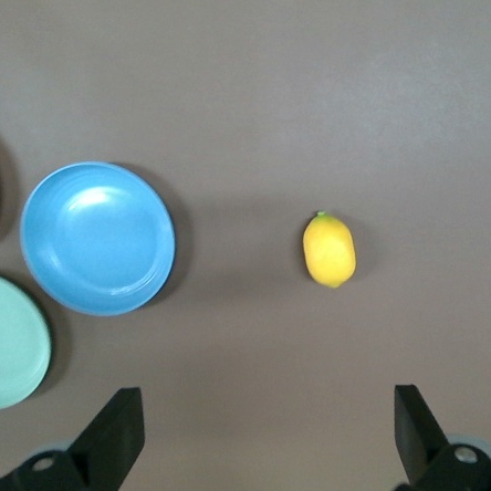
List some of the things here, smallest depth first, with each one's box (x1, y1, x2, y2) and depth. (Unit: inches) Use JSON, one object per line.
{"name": "yellow lemon", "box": [303, 211, 356, 288], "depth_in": 19.6}
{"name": "blue plate", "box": [21, 163, 176, 315], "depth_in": 22.1}

